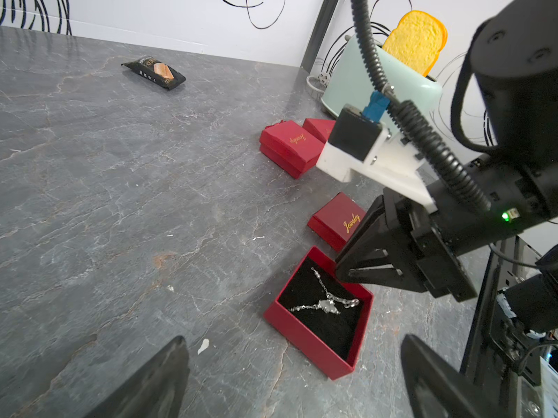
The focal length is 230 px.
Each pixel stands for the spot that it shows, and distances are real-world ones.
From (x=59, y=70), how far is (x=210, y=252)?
1.102 ft

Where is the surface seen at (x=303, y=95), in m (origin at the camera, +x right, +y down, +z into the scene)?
(0.067, -0.280, 0.619)

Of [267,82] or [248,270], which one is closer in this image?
[248,270]

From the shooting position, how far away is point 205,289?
0.719 ft

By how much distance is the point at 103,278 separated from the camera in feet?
0.65

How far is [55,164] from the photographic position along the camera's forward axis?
251 mm

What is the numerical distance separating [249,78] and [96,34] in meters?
0.29

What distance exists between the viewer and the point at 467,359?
0.867ft

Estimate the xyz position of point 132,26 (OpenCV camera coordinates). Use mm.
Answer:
(-285, -337, 485)

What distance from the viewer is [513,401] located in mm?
242

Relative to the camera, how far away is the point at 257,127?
0.43 metres

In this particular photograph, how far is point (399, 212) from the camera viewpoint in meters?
0.18

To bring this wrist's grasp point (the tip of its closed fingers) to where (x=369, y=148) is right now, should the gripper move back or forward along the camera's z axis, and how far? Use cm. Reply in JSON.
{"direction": "forward", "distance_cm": 6.5}

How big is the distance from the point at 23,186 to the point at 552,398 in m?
0.61

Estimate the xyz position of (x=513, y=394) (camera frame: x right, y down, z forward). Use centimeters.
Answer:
(26.9, 19.9, 24.8)

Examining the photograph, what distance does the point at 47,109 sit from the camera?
294mm

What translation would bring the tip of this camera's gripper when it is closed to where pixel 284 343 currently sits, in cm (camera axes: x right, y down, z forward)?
(-0.1, 6.3, 11.6)

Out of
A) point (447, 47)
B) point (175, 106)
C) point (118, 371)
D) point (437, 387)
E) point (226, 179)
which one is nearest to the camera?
point (437, 387)

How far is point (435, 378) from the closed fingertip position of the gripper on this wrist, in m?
0.05

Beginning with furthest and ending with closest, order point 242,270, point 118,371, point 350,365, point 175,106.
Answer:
point 175,106
point 242,270
point 350,365
point 118,371

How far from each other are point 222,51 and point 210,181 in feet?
1.52

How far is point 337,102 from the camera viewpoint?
551 millimetres

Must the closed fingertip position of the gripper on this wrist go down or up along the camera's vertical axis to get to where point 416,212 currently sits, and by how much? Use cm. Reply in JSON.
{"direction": "up", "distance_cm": 4.9}

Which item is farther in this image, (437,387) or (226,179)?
(226,179)

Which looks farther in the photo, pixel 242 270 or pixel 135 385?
pixel 242 270

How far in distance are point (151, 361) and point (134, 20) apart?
608mm

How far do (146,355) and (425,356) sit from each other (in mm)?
184
